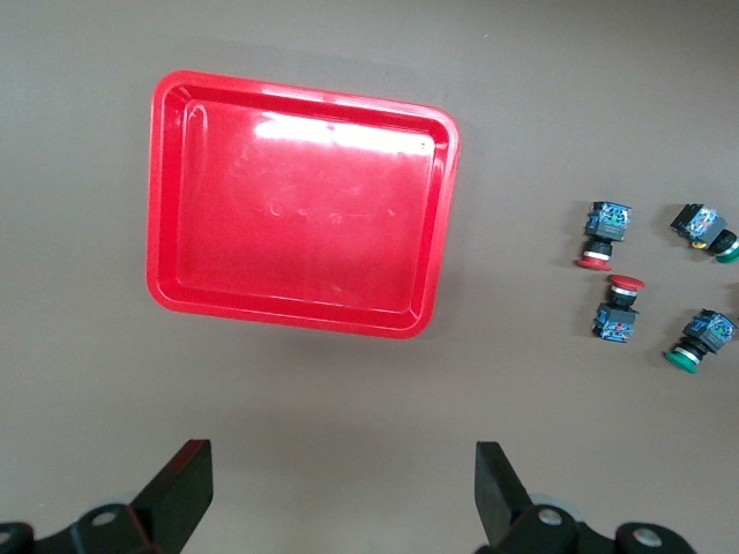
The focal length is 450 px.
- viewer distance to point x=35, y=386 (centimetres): 56.2
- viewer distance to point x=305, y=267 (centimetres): 53.9
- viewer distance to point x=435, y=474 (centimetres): 60.2
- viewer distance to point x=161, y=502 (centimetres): 11.4
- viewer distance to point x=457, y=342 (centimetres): 56.4
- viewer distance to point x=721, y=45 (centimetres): 49.9
